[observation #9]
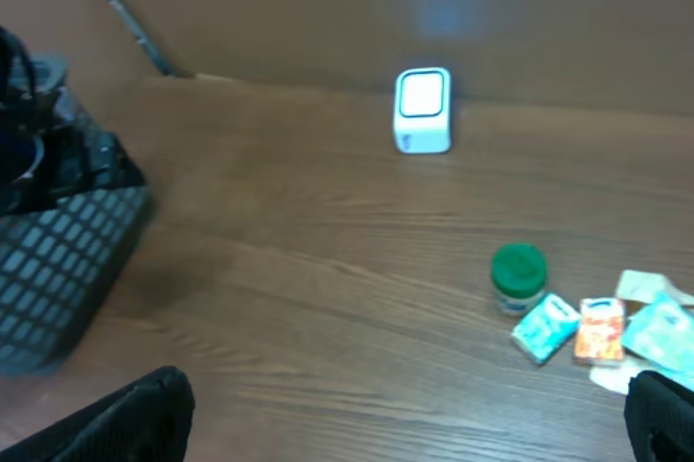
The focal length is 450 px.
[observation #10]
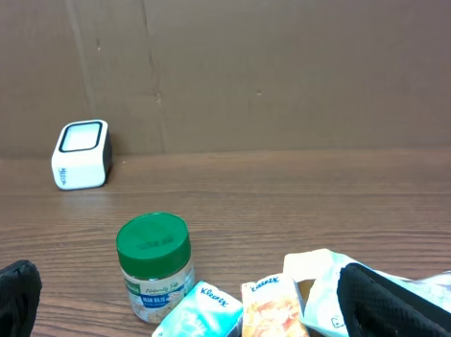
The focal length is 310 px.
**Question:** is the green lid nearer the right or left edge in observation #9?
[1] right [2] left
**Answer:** [1]

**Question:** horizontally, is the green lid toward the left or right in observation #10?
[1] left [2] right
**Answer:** [1]

